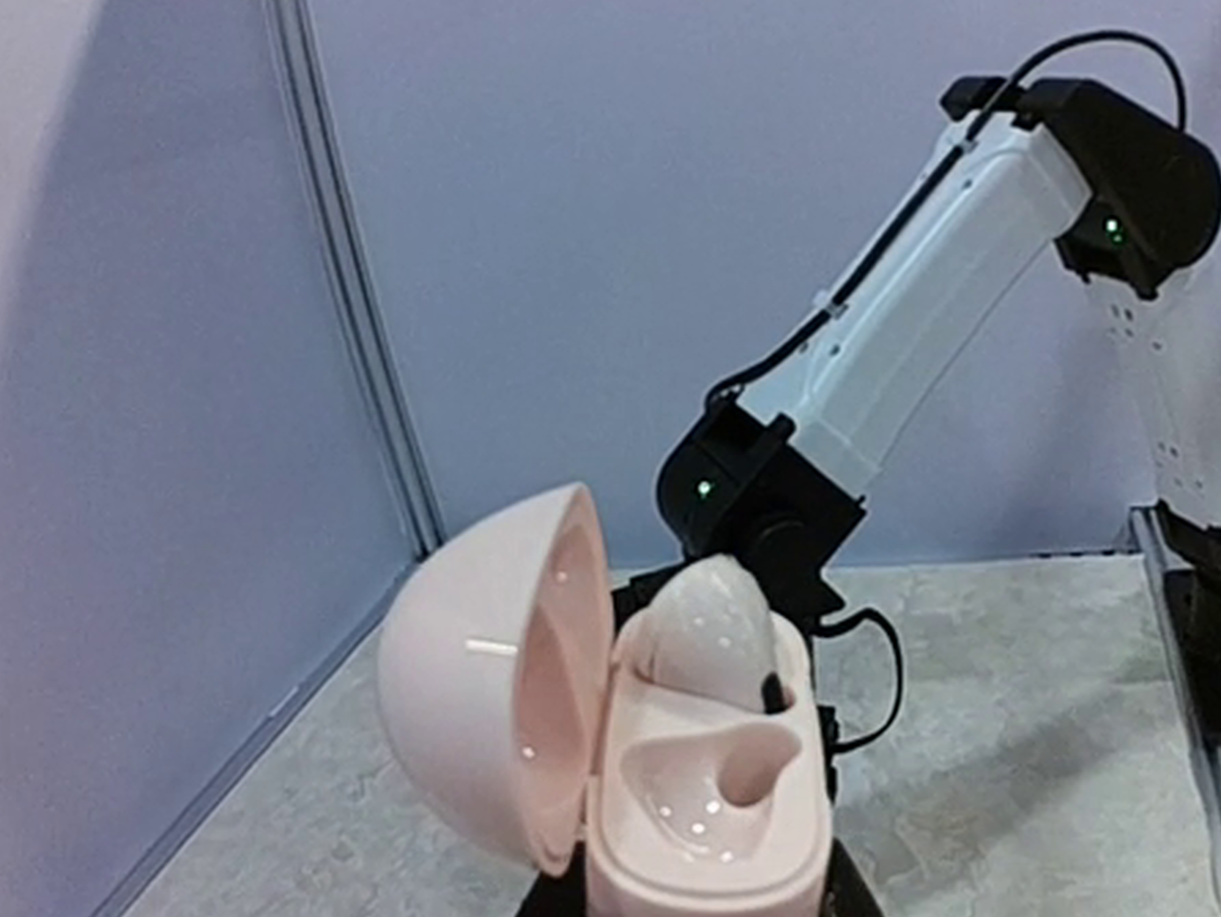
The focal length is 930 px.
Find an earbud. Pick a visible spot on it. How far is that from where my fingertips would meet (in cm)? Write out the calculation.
Where the fingertips would meet: at (696, 884), depth ≈ 9.3 cm
Earbud: at (704, 644), depth ≈ 8.7 cm
Ahead = object depth − fingertip depth = 8.7 − 9.3 = -0.6 cm
Right of the fingertips ≈ 0.1 cm
Down from the fingertips ≈ -3.0 cm
Distance = √(ahead² + right² + down²) = √((-0.6)² + 0.1² + (-3.0)²) = 3.1 cm
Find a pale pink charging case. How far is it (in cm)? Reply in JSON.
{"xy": [540, 748], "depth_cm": 7.1}
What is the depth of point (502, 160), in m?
0.828
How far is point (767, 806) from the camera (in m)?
0.074
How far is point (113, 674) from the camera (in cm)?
59.2
